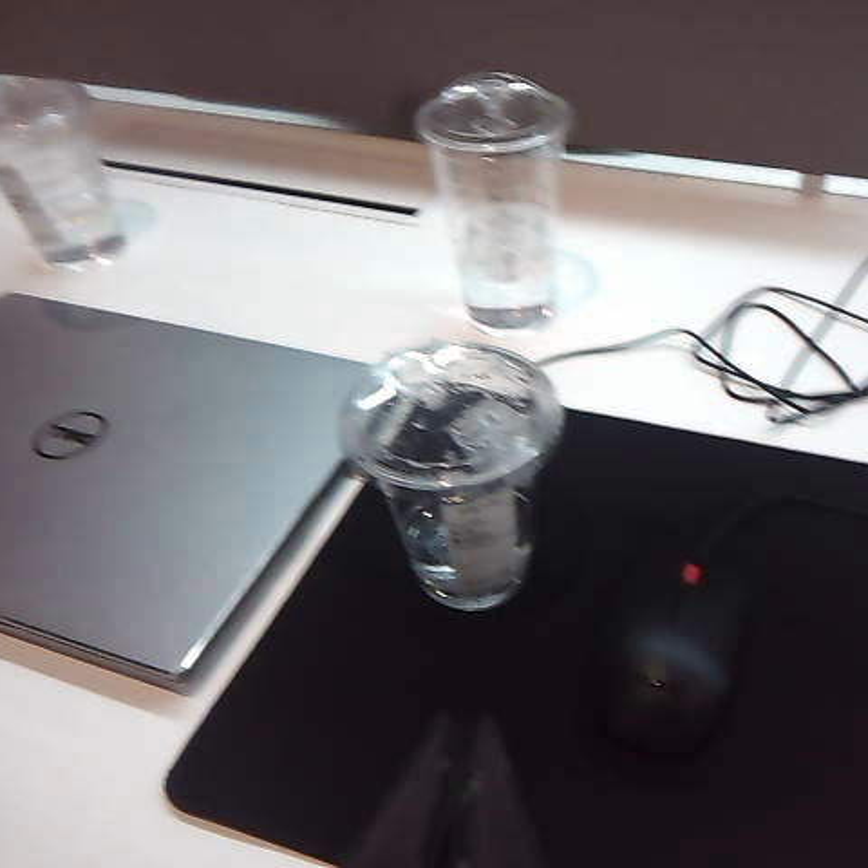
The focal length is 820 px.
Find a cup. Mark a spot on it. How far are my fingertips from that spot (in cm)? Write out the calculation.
Where the fingertips would meet: pixel (468, 751), depth ≈ 9.6 cm
Cup: pixel (492, 131), depth ≈ 50.3 cm
Forward = object depth - fingertip depth = 50.3 - 9.6 = 40.7 cm
Right of the fingertips ≈ -2.3 cm
Down from the fingertips ≈ -22.0 cm
Straight-line distance = √(forward² + right² + down²) = √(40.7² + (-2.3)² + (-22.0)²) = 46.3 cm
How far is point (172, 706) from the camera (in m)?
0.378
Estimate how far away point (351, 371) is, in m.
0.523
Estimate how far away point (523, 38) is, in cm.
70.9
